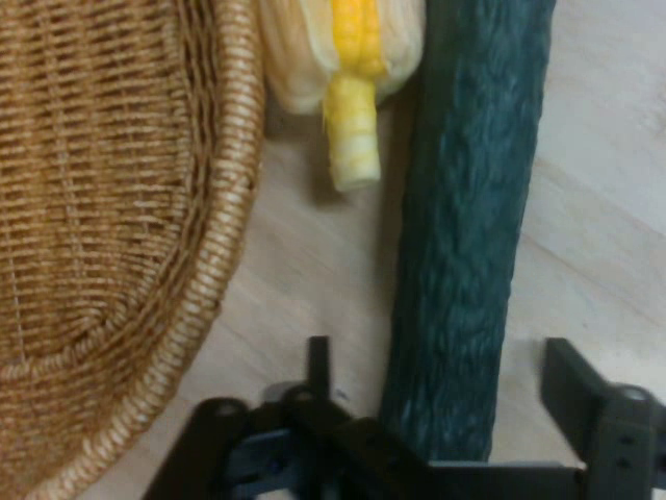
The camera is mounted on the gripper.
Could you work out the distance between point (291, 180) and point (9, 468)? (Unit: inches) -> I'd say 5.4in.
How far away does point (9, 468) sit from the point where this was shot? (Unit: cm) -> Estimated at 21.5cm.
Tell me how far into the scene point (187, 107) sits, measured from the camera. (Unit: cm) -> Roughly 23.1cm from the viewpoint.
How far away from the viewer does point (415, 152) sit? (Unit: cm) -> 19.6cm or so.
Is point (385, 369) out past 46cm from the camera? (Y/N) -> N
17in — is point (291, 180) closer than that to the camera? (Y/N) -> Y
